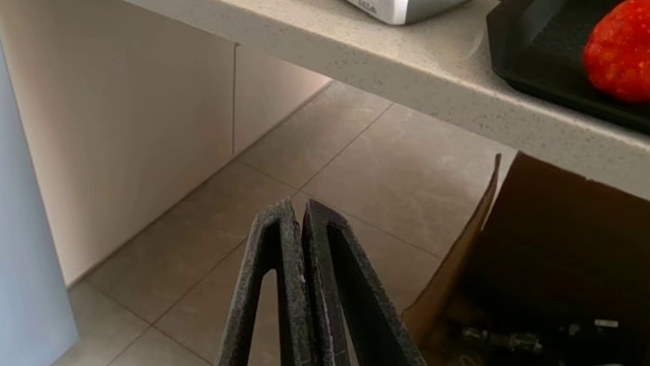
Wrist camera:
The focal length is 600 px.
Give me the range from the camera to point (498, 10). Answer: 1.9 ft
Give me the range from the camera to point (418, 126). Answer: 6.5 ft
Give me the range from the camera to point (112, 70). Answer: 3.6 ft
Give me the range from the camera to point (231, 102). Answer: 5.0 ft
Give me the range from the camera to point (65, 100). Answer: 3.4 ft
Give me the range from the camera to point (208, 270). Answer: 4.7 ft
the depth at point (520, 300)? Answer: 4.4 ft
